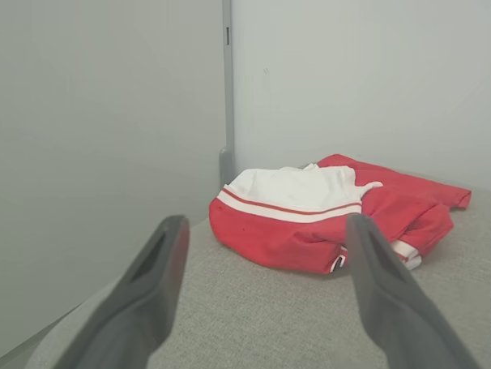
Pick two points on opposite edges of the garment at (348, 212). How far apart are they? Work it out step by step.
Physical size ~ 29.3 cm
Edges: (210, 222), (466, 205)
Size in pixels = sqrt((466 - 210)**2 + (222 - 205)**2) = 257 px
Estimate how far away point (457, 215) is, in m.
0.45
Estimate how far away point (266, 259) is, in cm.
36.2
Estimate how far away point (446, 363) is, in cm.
6.3
